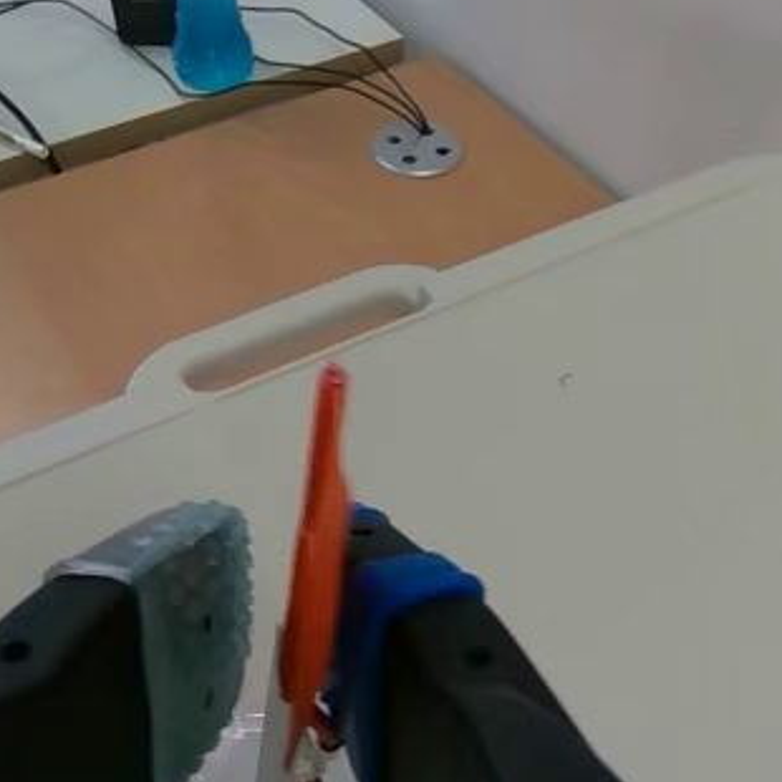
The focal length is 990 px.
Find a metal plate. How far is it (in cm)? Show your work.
Position in the image: (420, 157)
Edges: (372, 151), (462, 151)
Span in pixels = 462 - 372 = 90 px
Physical span ≈ 7.6 cm
Depth = focal length * physical span / span in pixels = 990 * 7.6 / 90 = 83.6 cm
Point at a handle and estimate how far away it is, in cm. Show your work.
Position in the image: (296, 329)
Edges: (127, 392), (437, 276)
Span in pixels = sqrt((437 - 127)^2 + (392 - 276)^2) = 331 px
Physical span ≈ 13.3 cm
Depth = focal length * physical span / span in pixels = 990 * 13.3 / 331 = 39.8 cm
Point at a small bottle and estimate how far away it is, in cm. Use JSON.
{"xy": [213, 39], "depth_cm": 84.6}
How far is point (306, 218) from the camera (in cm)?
77.1
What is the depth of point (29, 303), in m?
0.71
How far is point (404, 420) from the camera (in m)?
0.36
